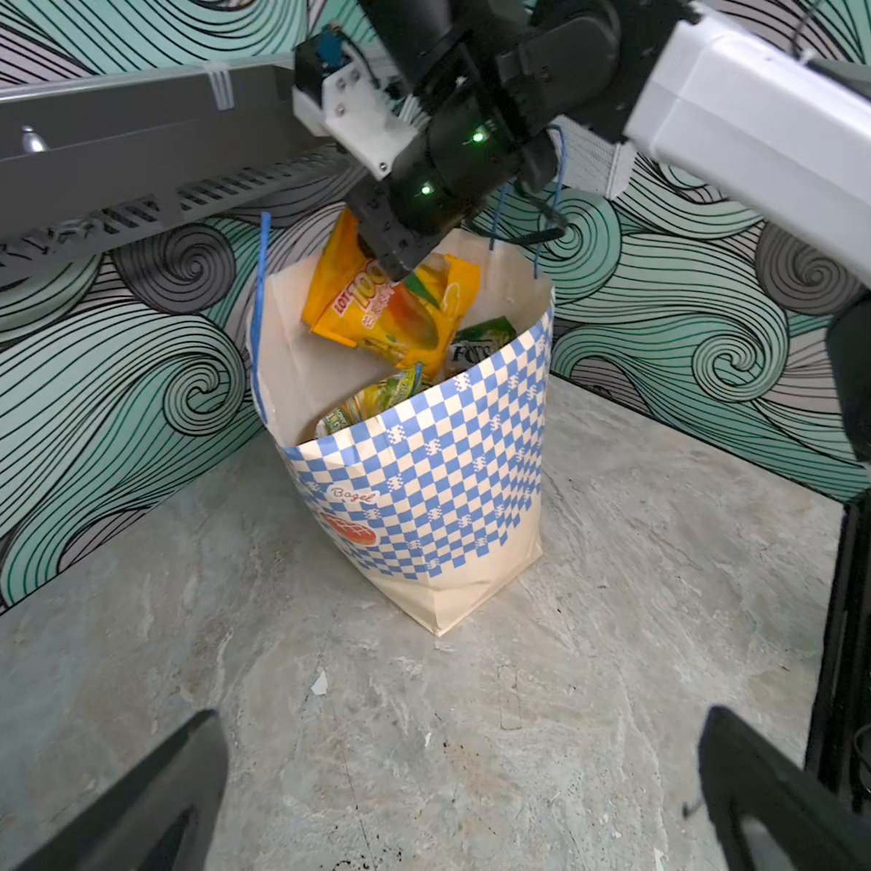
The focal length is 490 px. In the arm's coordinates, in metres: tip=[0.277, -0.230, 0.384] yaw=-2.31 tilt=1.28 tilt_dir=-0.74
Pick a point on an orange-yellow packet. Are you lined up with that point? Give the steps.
Orange-yellow packet: pixel (377, 305)
Going straight down, the gripper lands: below the picture
Gap right in the picture ≈ -0.070 m
Gap up in the picture ≈ 0.375 m
Picture right, in the arm's axes = (cos(yaw), sin(yaw)) = (cos(-2.31), sin(-2.31)) = (-0.674, -0.739)
Picture up, in the arm's axes = (-sin(yaw), cos(yaw)) = (0.739, -0.674)
Move = gap right · picture right + gap up · picture up = -0.070 · (-0.674, -0.739) + 0.375 · (0.739, -0.674) = (0.324, -0.201) m
New position = tip + move = (0.277, -0.230) + (0.324, -0.201) = (0.601, -0.431) m
Length of the move = √(0.324² + (-0.201)²) = 0.381 m
Lined up (within 0.02 m)? 0.381 ≥ 0.02, so no
